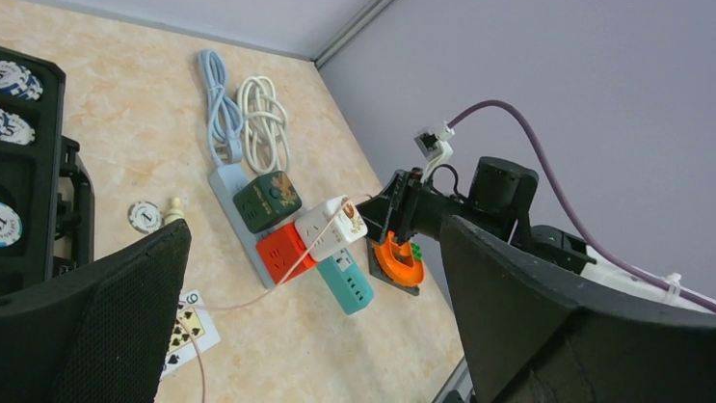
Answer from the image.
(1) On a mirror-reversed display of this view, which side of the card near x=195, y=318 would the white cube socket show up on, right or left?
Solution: left
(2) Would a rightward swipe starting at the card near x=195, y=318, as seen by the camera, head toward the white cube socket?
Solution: yes
